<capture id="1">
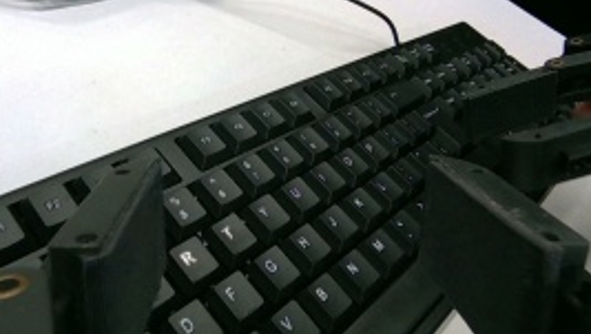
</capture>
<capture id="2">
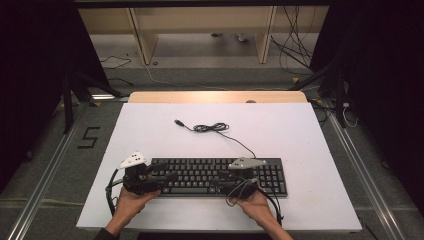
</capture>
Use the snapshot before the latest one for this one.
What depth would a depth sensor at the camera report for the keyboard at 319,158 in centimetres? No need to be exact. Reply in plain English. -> That's 22 cm.
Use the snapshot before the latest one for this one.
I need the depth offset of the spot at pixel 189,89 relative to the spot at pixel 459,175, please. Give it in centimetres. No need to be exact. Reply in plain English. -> 16 cm farther.
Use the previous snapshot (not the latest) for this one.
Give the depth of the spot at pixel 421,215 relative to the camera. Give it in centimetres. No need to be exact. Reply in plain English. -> I'd say 22 cm.
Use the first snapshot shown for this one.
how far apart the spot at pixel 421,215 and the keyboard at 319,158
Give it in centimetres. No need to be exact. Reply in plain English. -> Looks like 5 cm.
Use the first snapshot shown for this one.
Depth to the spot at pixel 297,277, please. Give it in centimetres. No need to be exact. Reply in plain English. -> The camera is 17 cm from the spot at pixel 297,277.
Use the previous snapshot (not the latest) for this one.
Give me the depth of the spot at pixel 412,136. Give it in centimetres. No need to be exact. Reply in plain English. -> It's roughly 26 cm from the lens.
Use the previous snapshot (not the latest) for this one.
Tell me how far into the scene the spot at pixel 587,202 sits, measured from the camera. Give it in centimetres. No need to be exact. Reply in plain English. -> Close to 32 cm.
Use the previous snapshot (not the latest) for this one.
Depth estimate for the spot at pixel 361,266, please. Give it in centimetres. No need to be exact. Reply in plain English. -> I'd say 19 cm.
